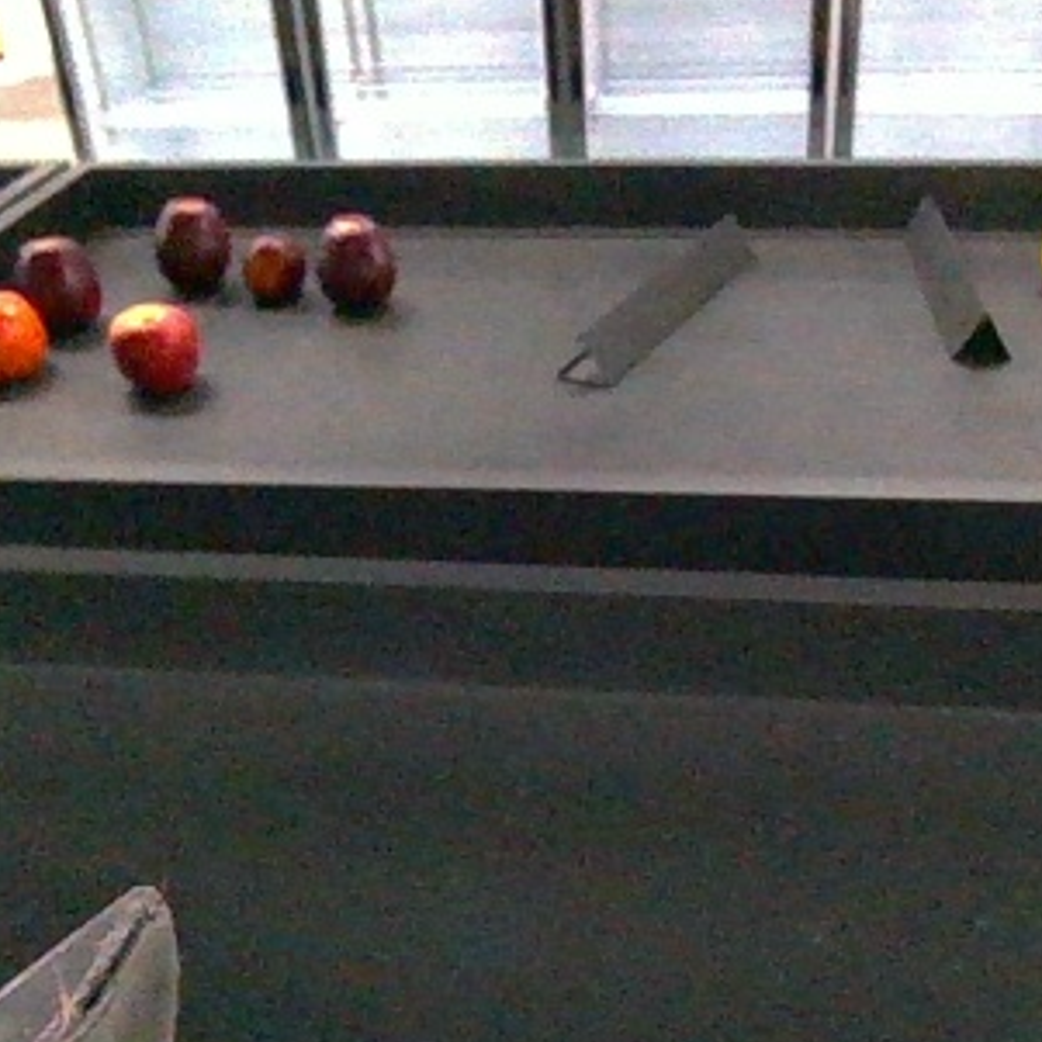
[request] The red apple at 154,337: how wide?
[reply] ~6.9 centimetres
